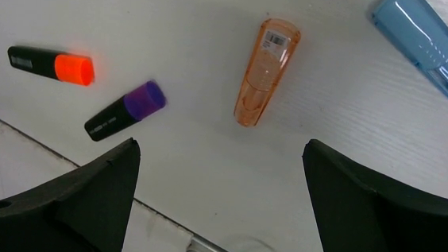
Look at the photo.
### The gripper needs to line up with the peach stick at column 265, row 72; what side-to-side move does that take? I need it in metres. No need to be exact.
Roughly 0.03 m right for the peach stick at column 265, row 72.

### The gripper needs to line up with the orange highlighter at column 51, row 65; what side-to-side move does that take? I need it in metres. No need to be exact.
Roughly 0.16 m left for the orange highlighter at column 51, row 65.

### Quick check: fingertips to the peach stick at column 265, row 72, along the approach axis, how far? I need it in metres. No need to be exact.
About 0.08 m.

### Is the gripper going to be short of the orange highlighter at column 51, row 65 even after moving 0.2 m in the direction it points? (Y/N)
N.

